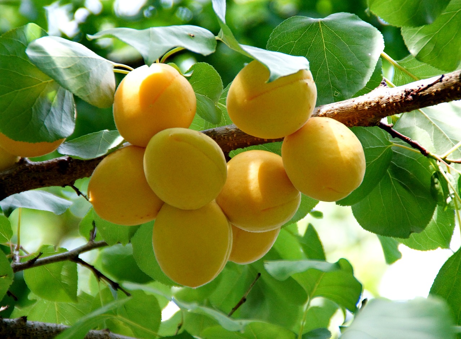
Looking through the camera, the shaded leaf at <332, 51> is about 37.1 centimeters away.
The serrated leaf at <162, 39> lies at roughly 27.9 centimeters from the camera.
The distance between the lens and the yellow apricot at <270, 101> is 30.1 centimeters.
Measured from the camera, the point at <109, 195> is 30.8 centimeters away.
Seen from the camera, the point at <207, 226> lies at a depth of 30.6 centimeters.
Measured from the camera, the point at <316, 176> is 30.7 centimeters away.
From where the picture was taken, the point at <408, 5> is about 34.8 centimeters away.
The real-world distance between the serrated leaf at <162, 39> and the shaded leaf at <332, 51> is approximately 12.6 centimeters.
